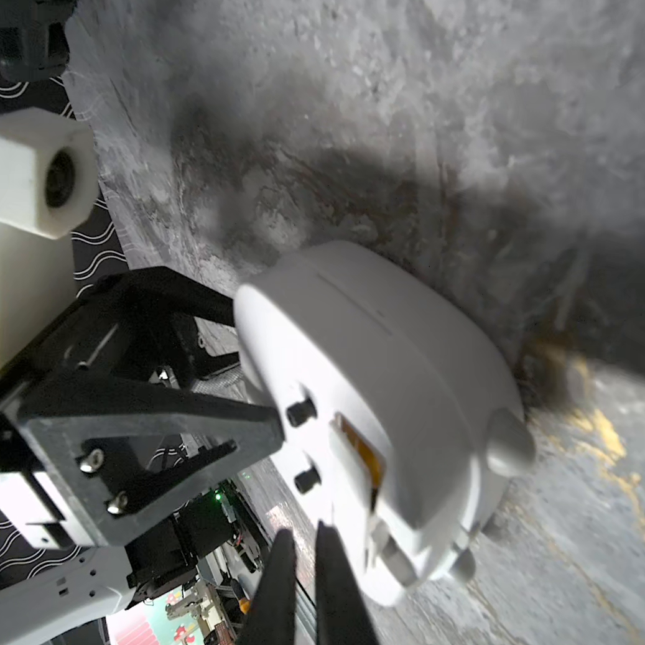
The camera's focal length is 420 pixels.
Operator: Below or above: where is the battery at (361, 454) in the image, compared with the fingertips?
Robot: above
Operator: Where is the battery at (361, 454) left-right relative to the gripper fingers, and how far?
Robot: 1.2 cm to the right
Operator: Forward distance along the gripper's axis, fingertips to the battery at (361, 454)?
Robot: 1.3 cm
